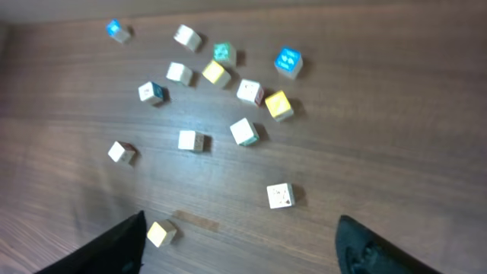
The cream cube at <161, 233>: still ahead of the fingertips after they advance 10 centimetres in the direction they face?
yes

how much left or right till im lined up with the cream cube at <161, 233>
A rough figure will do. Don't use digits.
left: thirteen centimetres

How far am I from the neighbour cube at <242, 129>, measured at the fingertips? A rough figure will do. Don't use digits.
twenty-eight centimetres

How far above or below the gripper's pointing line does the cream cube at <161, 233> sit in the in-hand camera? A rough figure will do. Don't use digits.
down: twenty-three centimetres

